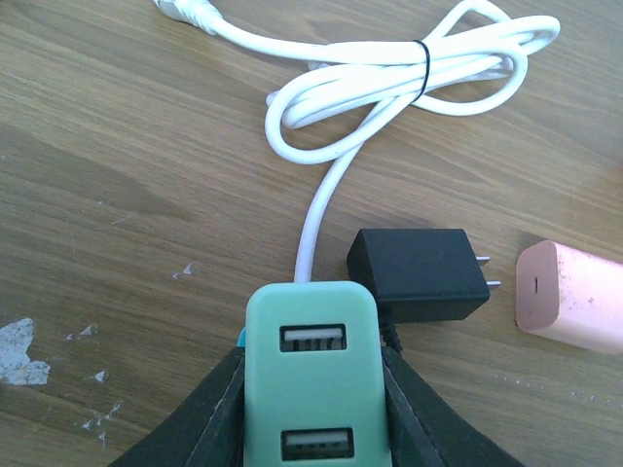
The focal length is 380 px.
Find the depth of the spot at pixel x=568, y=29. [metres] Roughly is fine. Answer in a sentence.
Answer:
I'd estimate 0.29 meters.
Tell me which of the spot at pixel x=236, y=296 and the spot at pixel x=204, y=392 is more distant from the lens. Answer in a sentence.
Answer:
It would be the spot at pixel x=236, y=296.
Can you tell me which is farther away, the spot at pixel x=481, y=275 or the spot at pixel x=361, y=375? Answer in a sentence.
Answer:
The spot at pixel x=481, y=275 is more distant.
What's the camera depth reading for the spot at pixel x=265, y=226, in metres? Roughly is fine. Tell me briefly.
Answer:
About 0.18 meters from the camera.
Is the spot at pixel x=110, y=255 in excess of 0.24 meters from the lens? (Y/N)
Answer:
N
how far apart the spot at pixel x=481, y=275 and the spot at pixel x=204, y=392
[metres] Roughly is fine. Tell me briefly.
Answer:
Estimated: 0.12 meters.
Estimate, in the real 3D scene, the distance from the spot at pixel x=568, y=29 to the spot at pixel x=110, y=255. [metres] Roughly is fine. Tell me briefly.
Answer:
About 0.35 meters, straight-line.
